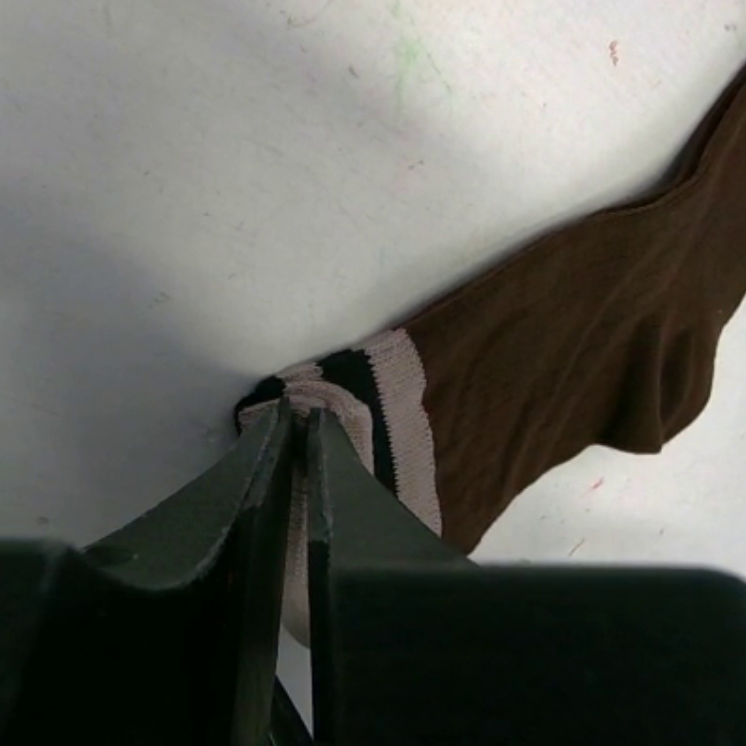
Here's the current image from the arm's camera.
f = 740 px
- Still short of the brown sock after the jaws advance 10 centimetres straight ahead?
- Nope.
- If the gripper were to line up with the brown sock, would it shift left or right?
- Right.
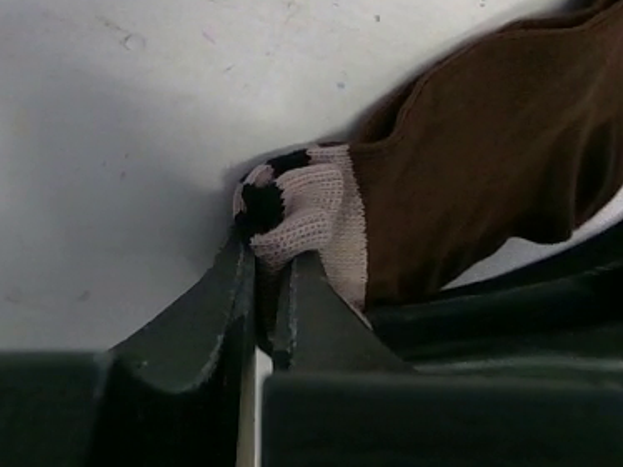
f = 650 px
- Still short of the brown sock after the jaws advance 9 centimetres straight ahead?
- Nope.
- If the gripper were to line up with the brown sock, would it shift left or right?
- Right.
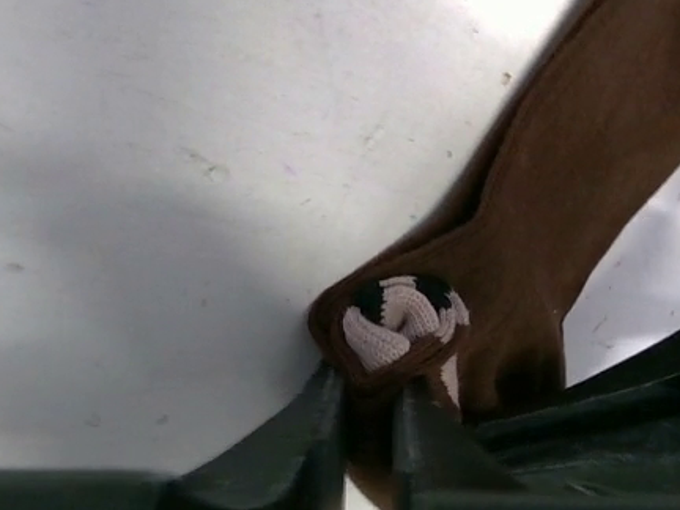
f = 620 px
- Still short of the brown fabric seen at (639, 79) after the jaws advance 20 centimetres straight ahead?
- Nope.
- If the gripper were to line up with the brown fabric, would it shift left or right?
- Right.
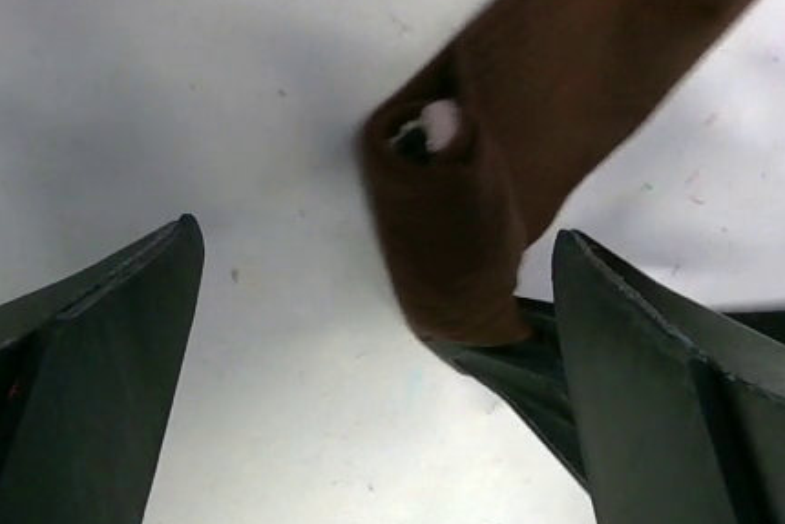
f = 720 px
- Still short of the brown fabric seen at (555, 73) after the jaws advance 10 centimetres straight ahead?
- Nope.
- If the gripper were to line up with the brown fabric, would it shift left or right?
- Right.
